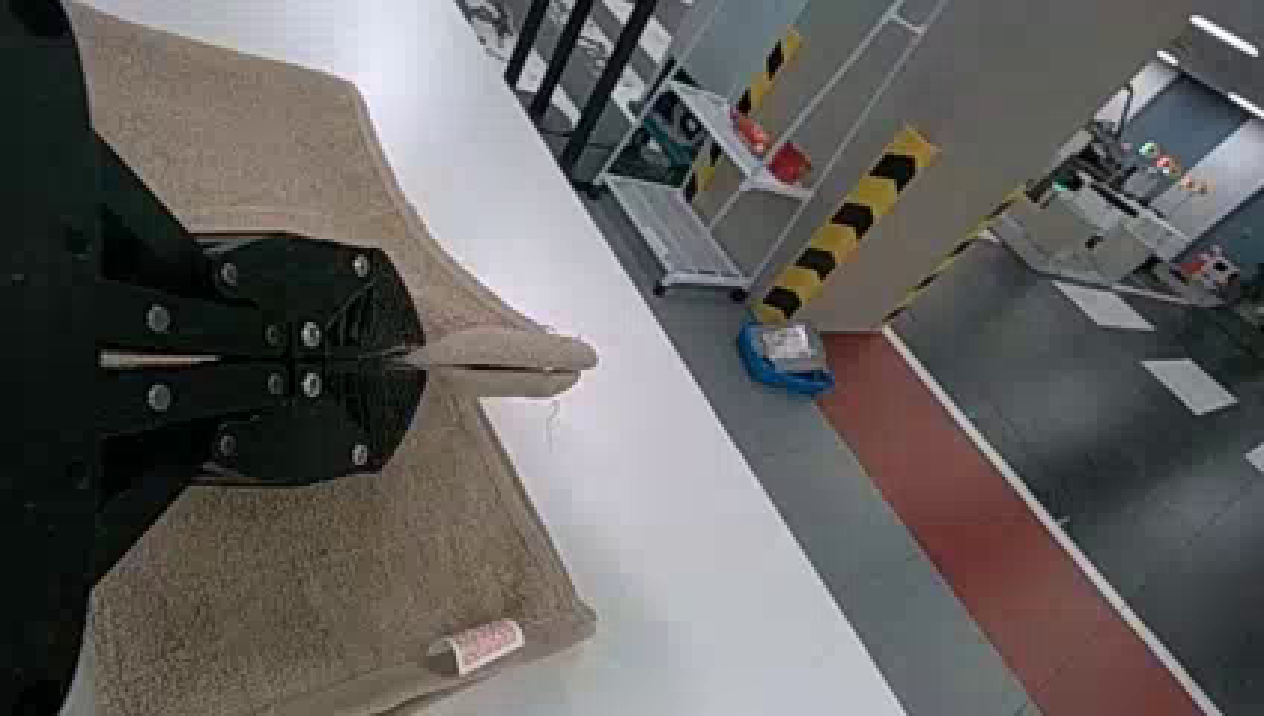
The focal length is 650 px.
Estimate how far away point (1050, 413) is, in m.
3.30
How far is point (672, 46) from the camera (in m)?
2.72
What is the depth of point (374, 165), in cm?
42.3
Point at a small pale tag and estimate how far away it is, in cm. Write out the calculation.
Location: (463, 651)
Edges: (433, 666), (520, 627)
Apparent size = sqrt((520 - 433)**2 + (666 - 627)**2) = 95 px
Physical size ~ 3.6 cm
Distance from the camera = focal length * physical size / apparent size = 650 * 3.6 / 95 = 24.6 cm
